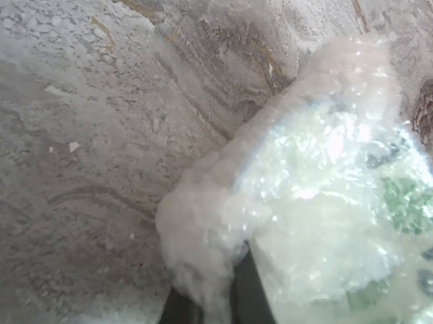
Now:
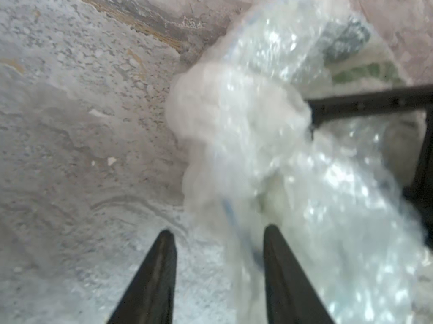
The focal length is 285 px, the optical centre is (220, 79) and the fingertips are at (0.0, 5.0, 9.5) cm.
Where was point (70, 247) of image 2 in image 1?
[23, 250]
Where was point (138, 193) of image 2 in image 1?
[107, 182]
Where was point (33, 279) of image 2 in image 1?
out of view
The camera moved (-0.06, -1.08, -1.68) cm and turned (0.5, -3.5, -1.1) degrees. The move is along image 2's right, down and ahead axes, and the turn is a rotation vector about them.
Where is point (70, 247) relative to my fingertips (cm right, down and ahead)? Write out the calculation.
In image 1: (23, 250)
Lens distortion: small
With the camera's turn undone = (23, 250) rotated by (-0.5, 3.5, 1.1) degrees = (44, 243)
Parallax in x = 44 − 70 = -26 px
Pixels from centre = 44 − 220 = -176 px
Depth = (focal length × move right − pixels from centre × move ahead) / parallax = (285 × (-0.06) − (-176) × (-1.68)) / (-26) = (-17.1 − 295.68) / (-26) = -312.78 / (-26) = 12.0 cm
Right of the camera ≈ -6.3 cm
Down from the camera ≈ 6.6 cm
From the fingertips = (right, down, depth) − fingertips = (-6.3, 6.6, 12.0) − (0.0, 5.0, 9.5) = (-6.3, 1.6, 2.5) cm
Would closing now pinch that exact spot? no
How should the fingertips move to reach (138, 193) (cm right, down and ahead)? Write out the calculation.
In image 1: (107, 182)
Lens distortion: small
With the camera's turn undone = (107, 182) rotated by (-0.5, 3.5, 1.1) degrees = (124, 181)
Parallax in x = 124 − 138 = -14 px
Pixels from centre = 124 − 220 = -96 px
Depth = (focal length × move right − pixels from centre × move ahead) / parallax = (285 × (-0.06) − (-96) × (-1.68)) / (-14) = (-17.1 − 161.28) / (-14) = -178.38 / (-14) = 12.7 cm
Right of the camera ≈ -3.6 cm
Down from the camera ≈ 4.7 cm
From the fingertips = (right, down, depth) − fingertips = (-3.6, 4.7, 12.7) − (0.0, 5.0, 9.5) = (-3.6, -0.3, 3.2) cm
Would closing now pinch that exact spot? no
